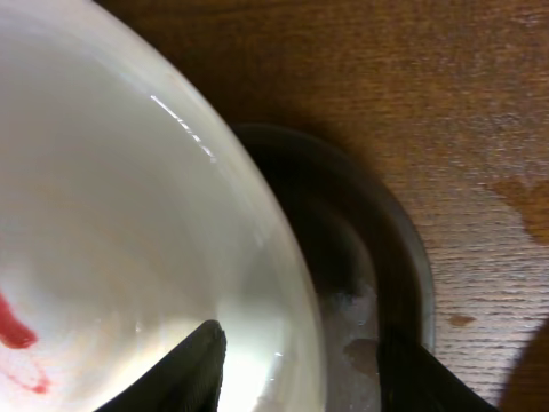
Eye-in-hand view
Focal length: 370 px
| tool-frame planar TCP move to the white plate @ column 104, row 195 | Left: 6 cm, then up: 3 cm. |
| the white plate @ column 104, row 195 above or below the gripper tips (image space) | Above. |
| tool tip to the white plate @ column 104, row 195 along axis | 3 cm. |
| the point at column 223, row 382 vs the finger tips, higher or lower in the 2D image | Lower. |
